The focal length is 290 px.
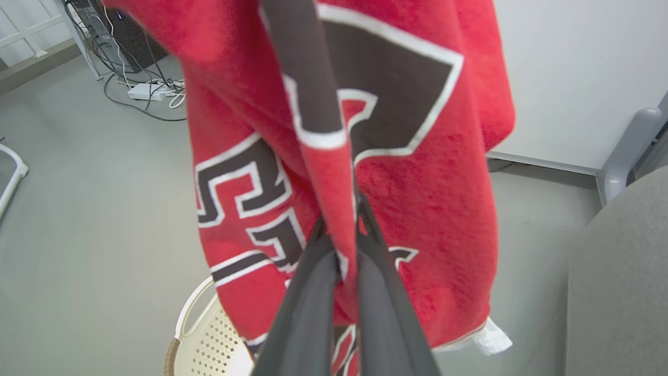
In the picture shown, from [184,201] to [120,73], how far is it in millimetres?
1303

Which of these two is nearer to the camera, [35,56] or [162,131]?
[162,131]

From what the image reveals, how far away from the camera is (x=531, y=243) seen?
1.909 ft

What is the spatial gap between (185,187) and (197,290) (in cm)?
52.5

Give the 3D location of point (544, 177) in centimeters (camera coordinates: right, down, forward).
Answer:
(52.9, -2.6, 69.1)

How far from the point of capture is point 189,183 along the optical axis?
2.923 ft

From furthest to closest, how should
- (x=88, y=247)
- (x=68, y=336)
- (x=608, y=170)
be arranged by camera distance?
(x=88, y=247) > (x=68, y=336) > (x=608, y=170)

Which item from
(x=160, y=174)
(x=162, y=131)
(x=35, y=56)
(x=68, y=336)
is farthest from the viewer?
(x=35, y=56)

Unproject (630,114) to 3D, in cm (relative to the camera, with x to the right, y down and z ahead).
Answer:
(54.8, -13.6, 48.1)

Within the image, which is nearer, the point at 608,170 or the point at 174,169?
the point at 608,170

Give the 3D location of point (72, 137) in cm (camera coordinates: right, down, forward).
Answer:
(-111.7, -21.7, 123.5)

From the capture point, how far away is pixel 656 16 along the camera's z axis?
373mm

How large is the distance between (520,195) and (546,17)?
0.387m

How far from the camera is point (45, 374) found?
0.567 meters

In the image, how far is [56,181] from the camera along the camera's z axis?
40.12 inches

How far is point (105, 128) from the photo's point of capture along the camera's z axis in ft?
4.034

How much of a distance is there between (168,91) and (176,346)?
1.299m

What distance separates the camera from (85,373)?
0.556 metres

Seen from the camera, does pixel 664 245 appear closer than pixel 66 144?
Yes

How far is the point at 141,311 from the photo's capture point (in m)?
0.625

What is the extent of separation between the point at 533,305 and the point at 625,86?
1.384 feet

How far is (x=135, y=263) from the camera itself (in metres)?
0.717

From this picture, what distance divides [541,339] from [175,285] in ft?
2.400
